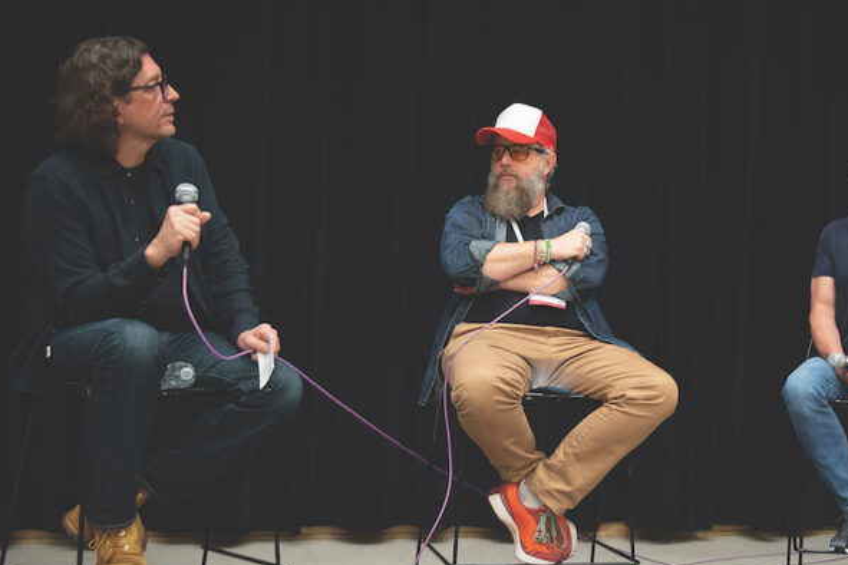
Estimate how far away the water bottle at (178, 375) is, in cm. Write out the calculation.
Edge pixels: (161, 378), (196, 378)
Real size ≈ 8.8 cm
Size in the image = 196 - 161 = 35 px
Focal length ≈ 890 px
Distance from the camera = focal length · real size / size in the image = 890 · 8.8 / 35 = 223.8 cm
